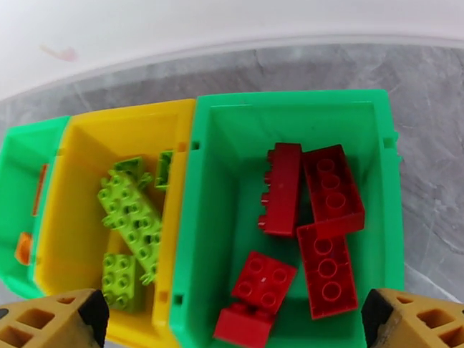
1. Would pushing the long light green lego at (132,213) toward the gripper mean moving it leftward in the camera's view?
No.
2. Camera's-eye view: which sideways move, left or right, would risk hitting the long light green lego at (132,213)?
Left.
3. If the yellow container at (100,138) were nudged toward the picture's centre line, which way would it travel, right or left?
Right.
